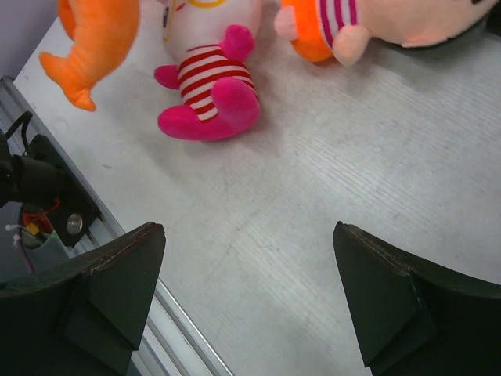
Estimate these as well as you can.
Answer left or right: which side of the hand is the striped doll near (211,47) on in the photo? left
In this image, would the striped doll be right or left of the orange plush shark? right
Would a 0.4 meters forward shift leave the gripper's fingertips beyond the striped doll? Yes or no? yes
Would the fingertips end up beyond the orange plush shark if the gripper moved forward exactly 0.08 meters? Yes or no? no
